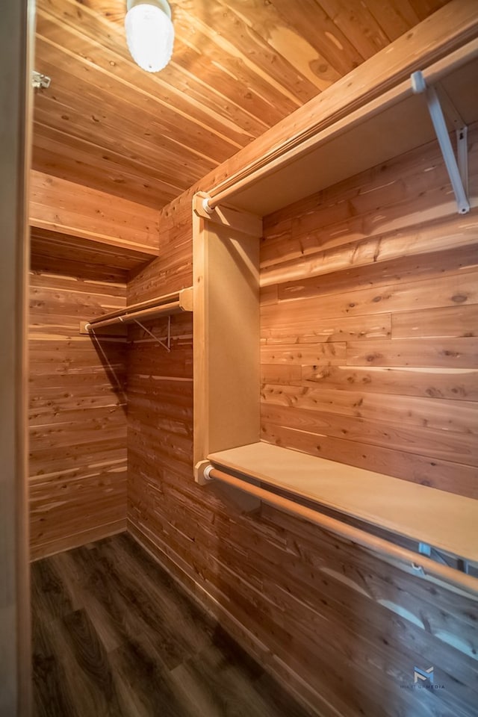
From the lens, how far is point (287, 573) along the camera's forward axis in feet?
4.50

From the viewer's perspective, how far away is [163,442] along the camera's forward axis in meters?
2.17

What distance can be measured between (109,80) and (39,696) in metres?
2.53

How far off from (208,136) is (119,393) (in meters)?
1.98

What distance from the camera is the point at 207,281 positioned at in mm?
1313

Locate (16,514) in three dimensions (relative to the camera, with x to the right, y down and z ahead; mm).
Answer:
(-242, 170, 339)

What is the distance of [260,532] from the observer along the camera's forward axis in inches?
58.8

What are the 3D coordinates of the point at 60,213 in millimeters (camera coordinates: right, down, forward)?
(-1033, -834, 1795)

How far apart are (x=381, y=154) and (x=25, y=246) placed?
1.15 m

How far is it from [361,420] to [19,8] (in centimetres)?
122

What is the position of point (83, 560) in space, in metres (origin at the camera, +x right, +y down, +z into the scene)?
(-1.12, 1.45, 2.23)

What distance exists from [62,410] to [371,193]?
94.4 inches

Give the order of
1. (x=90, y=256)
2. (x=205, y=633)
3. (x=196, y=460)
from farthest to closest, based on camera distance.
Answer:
(x=90, y=256) > (x=205, y=633) > (x=196, y=460)

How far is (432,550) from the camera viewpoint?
30.8 inches

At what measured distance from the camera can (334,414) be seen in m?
1.22

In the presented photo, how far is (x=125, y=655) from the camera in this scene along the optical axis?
153 cm

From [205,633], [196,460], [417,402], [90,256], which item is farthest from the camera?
[90,256]

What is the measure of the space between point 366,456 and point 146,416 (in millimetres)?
1724

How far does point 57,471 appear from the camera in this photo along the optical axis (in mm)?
2320

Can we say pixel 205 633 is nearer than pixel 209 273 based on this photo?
No

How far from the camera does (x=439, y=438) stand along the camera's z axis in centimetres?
96

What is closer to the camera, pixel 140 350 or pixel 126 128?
pixel 126 128

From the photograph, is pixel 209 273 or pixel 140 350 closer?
pixel 209 273
